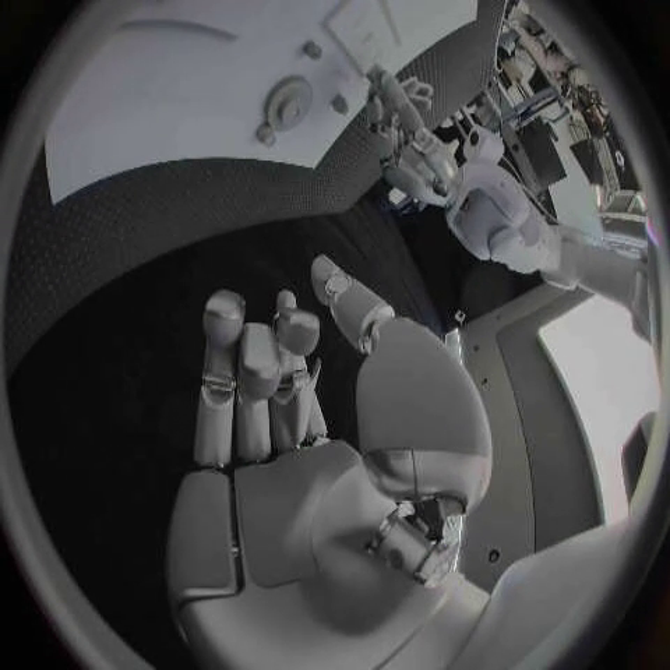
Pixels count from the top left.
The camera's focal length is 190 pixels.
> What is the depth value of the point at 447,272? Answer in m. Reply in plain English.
Roughly 2.38 m from the viewpoint.
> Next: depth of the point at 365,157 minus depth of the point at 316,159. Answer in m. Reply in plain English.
Around 0.10 m deeper.
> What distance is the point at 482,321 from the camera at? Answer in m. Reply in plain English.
The camera is 2.29 m from the point at 482,321.
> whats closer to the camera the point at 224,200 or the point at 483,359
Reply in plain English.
The point at 224,200 is closer.
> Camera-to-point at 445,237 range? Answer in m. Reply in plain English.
I'd estimate 2.18 m.
